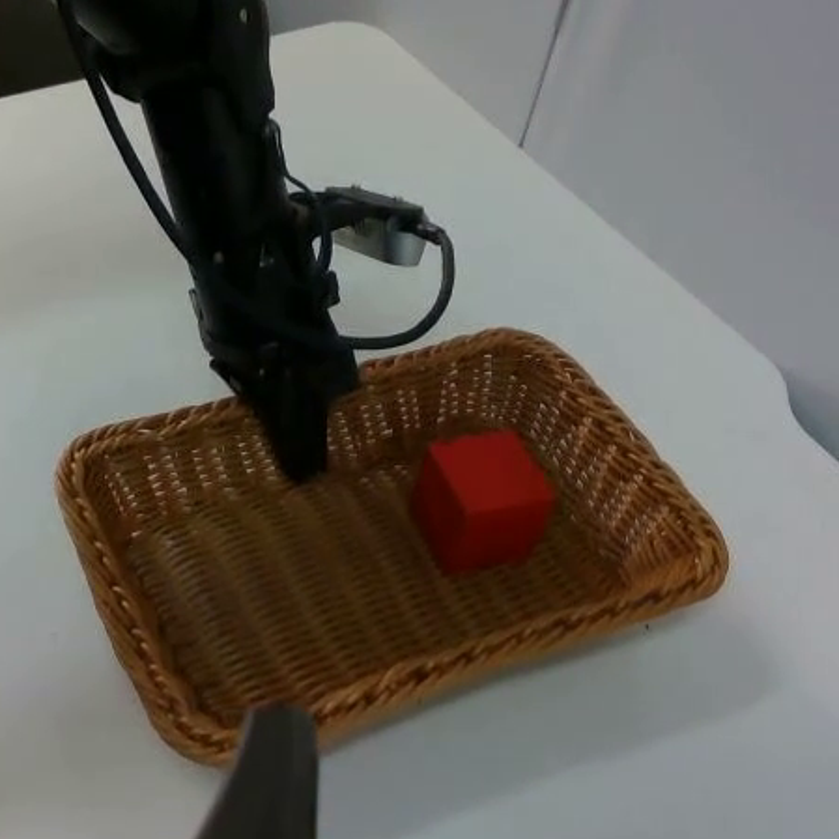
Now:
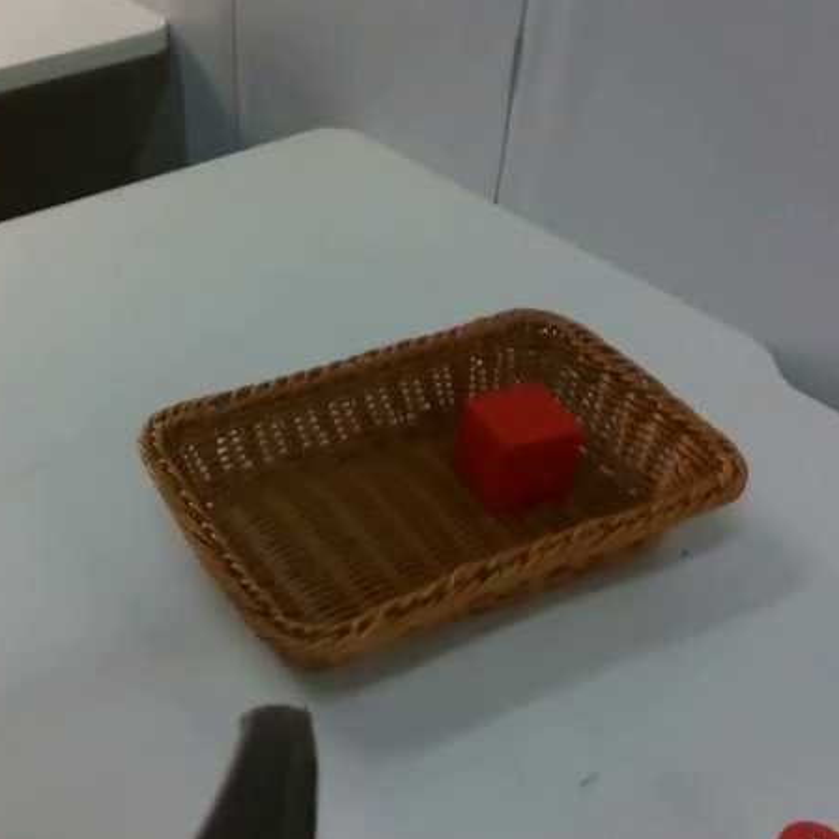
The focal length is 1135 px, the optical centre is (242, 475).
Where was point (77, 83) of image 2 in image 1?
out of view
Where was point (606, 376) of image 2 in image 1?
[588, 421]
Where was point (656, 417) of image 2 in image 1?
[637, 479]
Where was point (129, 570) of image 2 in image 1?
[41, 600]
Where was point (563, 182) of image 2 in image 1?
[589, 140]
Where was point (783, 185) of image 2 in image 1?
[830, 205]
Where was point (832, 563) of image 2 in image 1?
[800, 661]
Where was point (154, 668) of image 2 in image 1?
[51, 728]
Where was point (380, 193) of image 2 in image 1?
[386, 117]
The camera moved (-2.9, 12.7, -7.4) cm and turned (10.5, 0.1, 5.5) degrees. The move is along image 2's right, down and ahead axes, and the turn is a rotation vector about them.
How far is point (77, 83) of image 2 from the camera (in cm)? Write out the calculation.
Match in image 1: out of view, so can't triangulate
Depth by eye ~ 145.2 cm
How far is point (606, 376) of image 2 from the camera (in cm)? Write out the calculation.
Match in image 1: (588, 421)
Lens distortion: small
With the camera's turn undone = (588, 421) rotated by (-10.5, -0.1, -5.5) degrees = (591, 596)
Disparity in y = 596 - 376 = 220 px
Pixels from centre = 596 - 475 = 121 px
Depth = (focal length * move down - pixels from centre * move ahead) / disparity = (1135 * 12.7 - 121 * (-7.4)) / 220 = (14414.5 - (-895.4)) / 220 = 15309.9 / 220 = 69.6 cm
